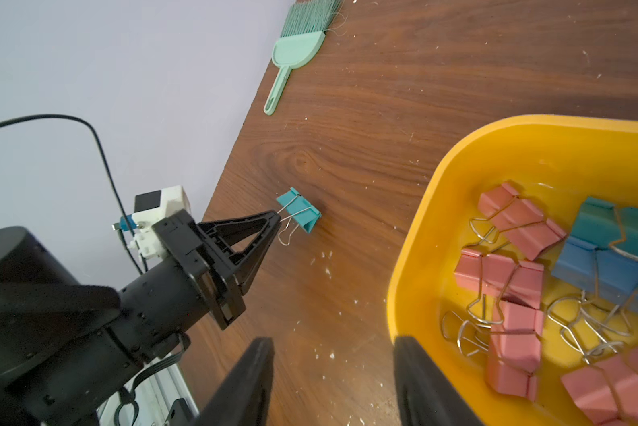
### Where does the yellow storage box at (420,231) sit laterally compared with the fingertips?
1) 6.9cm to the left
2) 6.9cm to the right
2

### what depth is the yellow storage box at (420,231) at
1) 18.9cm
2) 12.7cm
1

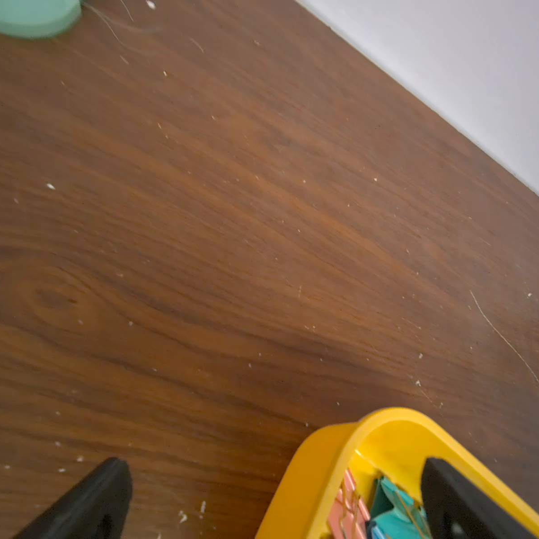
### Where does the box at (390,422) sit laterally compared with the fingertips?
1) 6.7cm to the right
2) 6.7cm to the left
1

### what depth is the box at (390,422) at
1) 17.1cm
2) 34.6cm
3) 24.3cm
1

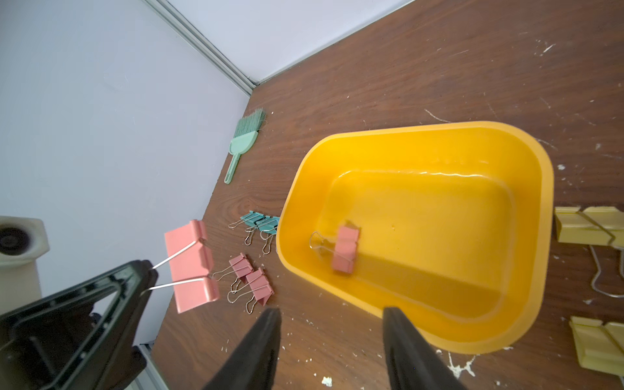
### Where does the storage box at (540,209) sit laterally compared with the fingertips?
1) 14.0cm to the right
2) 14.0cm to the left
1

### what depth is the storage box at
1) 8.6cm
2) 14.0cm
3) 5.3cm
2

